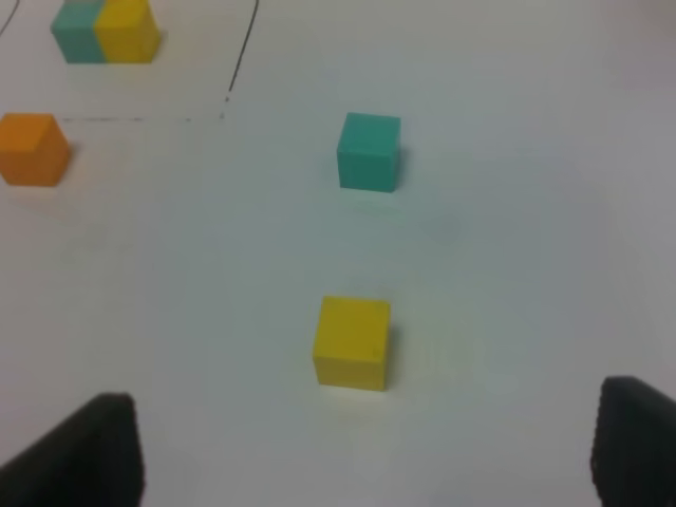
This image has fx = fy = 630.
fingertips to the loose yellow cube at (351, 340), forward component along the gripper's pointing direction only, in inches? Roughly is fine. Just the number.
7
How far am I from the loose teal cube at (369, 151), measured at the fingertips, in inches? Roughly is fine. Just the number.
12
